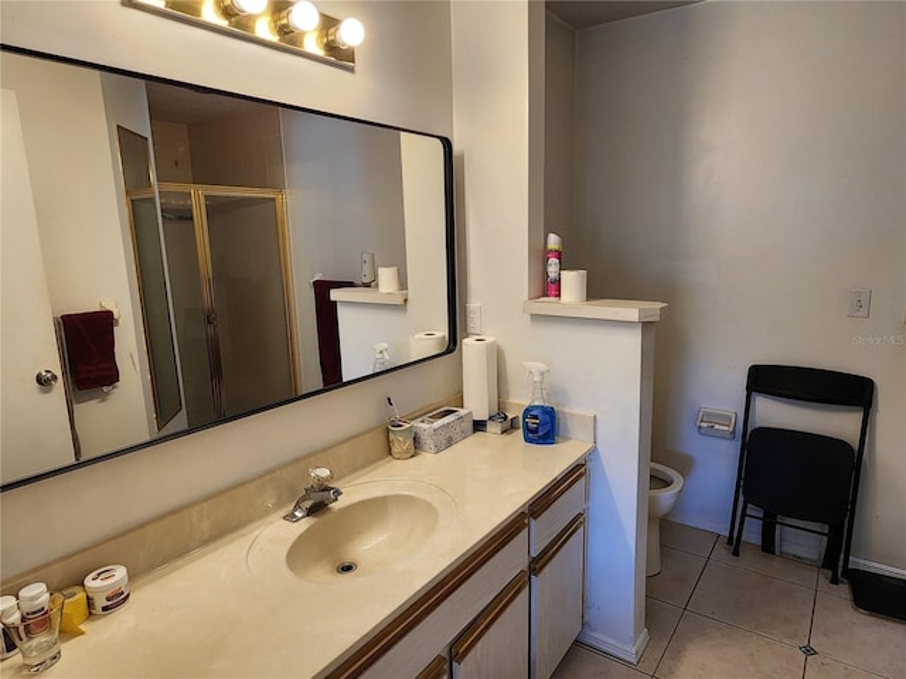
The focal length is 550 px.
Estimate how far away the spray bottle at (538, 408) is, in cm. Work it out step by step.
Endpoints: (539, 362), (538, 445)
Real size ≈ 27.0 cm
Size in pixels = √((539 - 538)² + (445 - 362)²) = 83 px
Depth = focal length × real size / size in pixels = 550 × 27.0 / 83 = 178.9 cm
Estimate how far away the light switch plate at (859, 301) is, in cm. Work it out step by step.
Endpoints: (859, 288), (859, 318)
Real size ≈ 12.0 cm
Size in pixels = 318 - 288 = 30 px
Depth = focal length × real size / size in pixels = 550 × 12.0 / 30 = 220.0 cm
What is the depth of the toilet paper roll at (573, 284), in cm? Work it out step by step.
Endpoints: (573, 269), (573, 302)
Real size ≈ 10.8 cm
Size in pixels = 302 - 269 = 33 px
Depth = focal length × real size / size in pixels = 550 × 10.8 / 33 = 180.0 cm
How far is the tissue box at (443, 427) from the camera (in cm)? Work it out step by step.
Endpoints: (414, 441), (472, 416)
Real size ≈ 20.6 cm
Size in pixels = √((472 - 414)² + (441 - 416)²) = 63 px
Depth = focal length × real size / size in pixels = 550 × 20.6 / 63 = 179.8 cm
